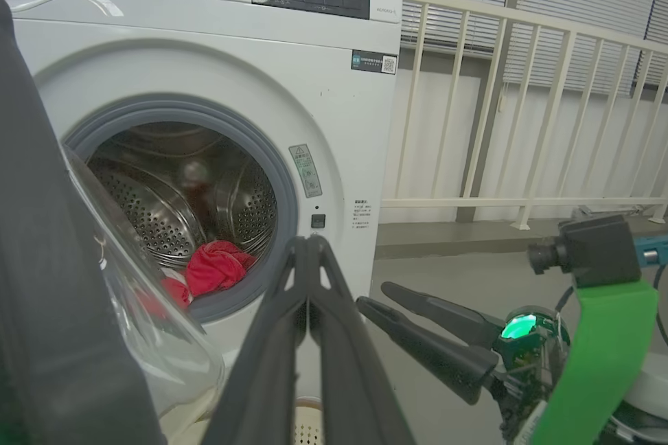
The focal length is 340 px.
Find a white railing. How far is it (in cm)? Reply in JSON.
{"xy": [597, 193], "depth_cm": 162.0}
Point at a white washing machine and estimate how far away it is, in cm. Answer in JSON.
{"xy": [240, 45], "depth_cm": 39.4}
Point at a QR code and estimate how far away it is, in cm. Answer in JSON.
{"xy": [390, 61], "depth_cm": 43.7}
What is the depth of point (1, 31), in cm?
11.4
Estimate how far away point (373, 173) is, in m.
0.484
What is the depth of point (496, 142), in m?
1.477
